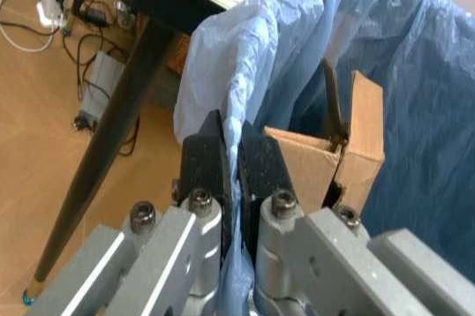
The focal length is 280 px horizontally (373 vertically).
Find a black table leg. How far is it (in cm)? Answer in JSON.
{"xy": [149, 51], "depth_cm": 35.9}
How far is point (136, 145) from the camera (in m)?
1.094
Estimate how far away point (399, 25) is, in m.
0.208
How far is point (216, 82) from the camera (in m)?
0.157
